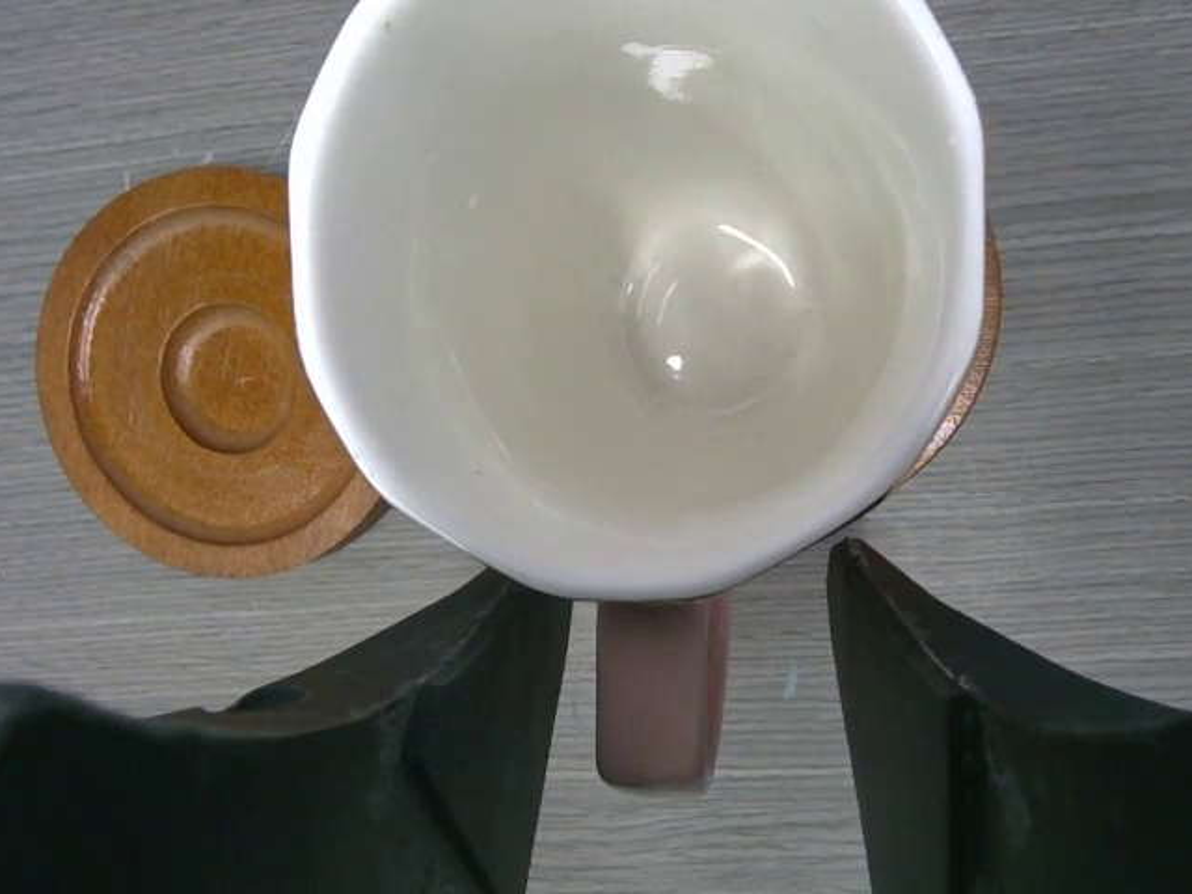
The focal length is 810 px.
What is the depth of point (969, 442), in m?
0.207
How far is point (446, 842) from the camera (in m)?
0.082
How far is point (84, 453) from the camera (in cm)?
21.9
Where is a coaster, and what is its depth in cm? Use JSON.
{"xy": [198, 451], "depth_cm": 21.9}
